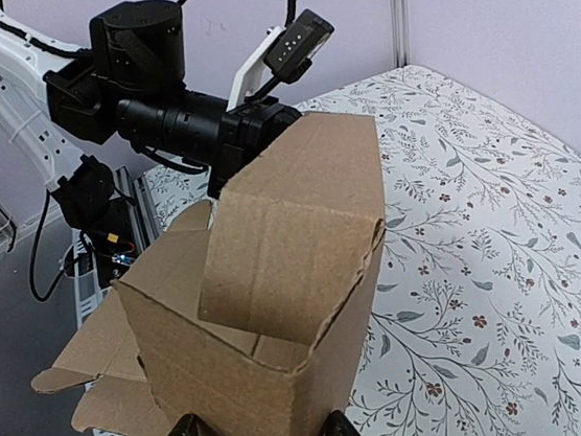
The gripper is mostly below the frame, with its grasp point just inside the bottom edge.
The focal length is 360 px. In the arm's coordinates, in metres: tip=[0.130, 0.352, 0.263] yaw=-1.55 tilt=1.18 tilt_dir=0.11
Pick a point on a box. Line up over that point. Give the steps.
Box: pixel (277, 280)
Spot straight below the gripper: (260, 428)
Gap right in the image ≈ 0.012 m
Gap up in the image ≈ 0.037 m
Image right, in the arm's axes = (cos(yaw), sin(yaw)) = (cos(-1.55), sin(-1.55)) = (0.021, -1.000)
Image up, in the arm's axes = (-sin(yaw), cos(yaw)) = (1.000, 0.021)
Move = gap right · image right + gap up · image up = 0.012 · (0.021, -1.000) + 0.037 · (1.000, 0.021) = (0.037, -0.011) m
Target = tip + move = (0.130, 0.352) + (0.037, -0.011) = (0.167, 0.341) m
Length of the move = √(0.037² + (-0.011)²) = 0.039 m
Lined up before moving (within 0.02 m)? 0.039 ≥ 0.02, so no
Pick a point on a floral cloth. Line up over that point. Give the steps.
Floral cloth: pixel (469, 400)
Spot straight below the gripper: (260, 428)
Gap right in the image ≈ 0.152 m
Gap up in the image ≈ 0.052 m
Image right, in the arm's axes = (cos(yaw), sin(yaw)) = (cos(-1.55), sin(-1.55)) = (0.021, -1.000)
Image up, in the arm's axes = (-sin(yaw), cos(yaw)) = (1.000, 0.021)
Move = gap right · image right + gap up · image up = 0.152 · (0.021, -1.000) + 0.052 · (1.000, 0.021) = (0.055, -0.151) m
Target = tip + move = (0.130, 0.352) + (0.055, -0.151) = (0.185, 0.201) m
Length of the move = √(0.055² + (-0.151)²) = 0.161 m
Lined up before moving (within 0.02 m)? 0.161 ≥ 0.02, so no
